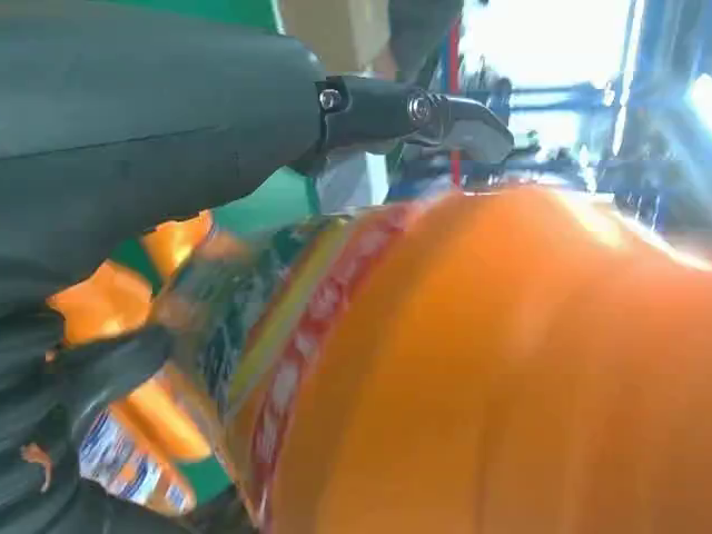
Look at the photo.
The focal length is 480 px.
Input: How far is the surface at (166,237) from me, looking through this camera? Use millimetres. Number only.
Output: 471
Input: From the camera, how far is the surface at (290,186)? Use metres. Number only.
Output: 0.820
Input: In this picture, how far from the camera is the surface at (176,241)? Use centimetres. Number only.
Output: 47.2
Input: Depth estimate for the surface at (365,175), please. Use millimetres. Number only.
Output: 1211
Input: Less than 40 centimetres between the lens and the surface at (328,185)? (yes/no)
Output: No
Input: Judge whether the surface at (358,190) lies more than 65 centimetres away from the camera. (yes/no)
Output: Yes
